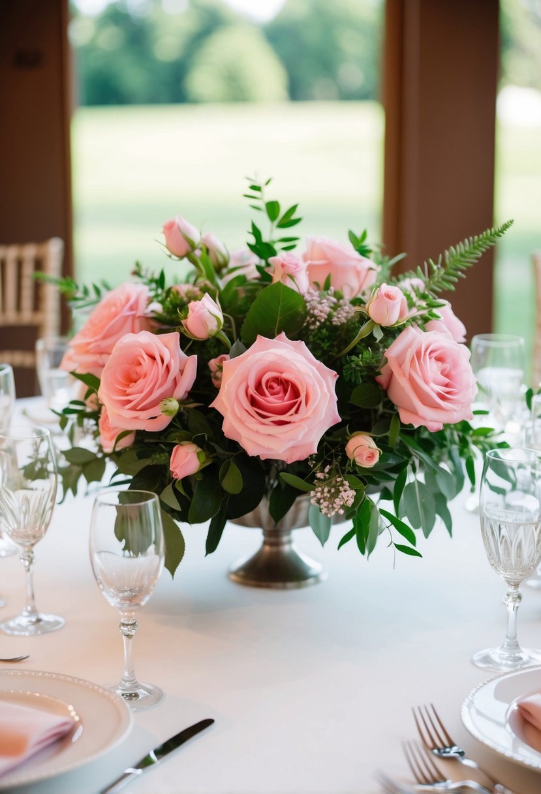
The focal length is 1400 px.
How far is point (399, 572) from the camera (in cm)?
157.2
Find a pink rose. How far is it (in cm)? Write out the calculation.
Position in the image: (278, 400)
Endpoints: (257, 338), (298, 459)
Size in pixels = √((298 - 257)² + (459 - 338)²) = 128 px
True size ≈ 12.1 cm
Distance = focal length · true size / size in pixels = 1400 · 12.1 / 128 = 132.3 cm
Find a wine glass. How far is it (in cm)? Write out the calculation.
Position in the image: (128, 571)
Endpoints: (123, 492), (136, 709)
Size in pixels = √((136 - 123)² + (709 - 492)²) = 217 px
True size ≈ 19.2 cm
Distance = focal length · true size / size in pixels = 1400 · 19.2 / 217 = 123.9 cm
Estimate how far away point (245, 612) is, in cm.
146.6
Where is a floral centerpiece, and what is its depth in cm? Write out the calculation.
Position in the image: (278, 383)
Endpoints: (62, 364), (472, 399)
Size in pixels = √((472 - 62)² + (399 - 364)²) = 411 px
True size ≈ 41.7 cm
Distance = focal length · true size / size in pixels = 1400 · 41.7 / 411 = 142.0 cm
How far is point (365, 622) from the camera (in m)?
1.443
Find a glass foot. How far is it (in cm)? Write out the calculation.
Position in the image: (139, 695)
Endpoints: (109, 687), (162, 698)
Size in pixels = √((162 - 109)² + (698 - 687)²) = 54 px
True size ≈ 5.0 cm
Distance = focal length · true size / size in pixels = 1400 · 5.0 / 54 = 129.6 cm
